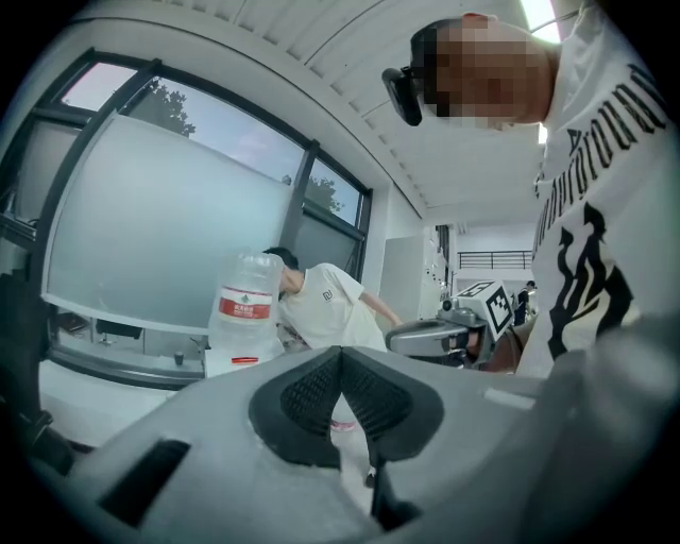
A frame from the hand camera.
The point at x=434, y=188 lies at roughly 2.06 meters from the camera.
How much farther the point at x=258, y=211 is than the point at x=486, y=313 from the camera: 0.93 meters.
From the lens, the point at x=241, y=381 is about 0.06 meters away.
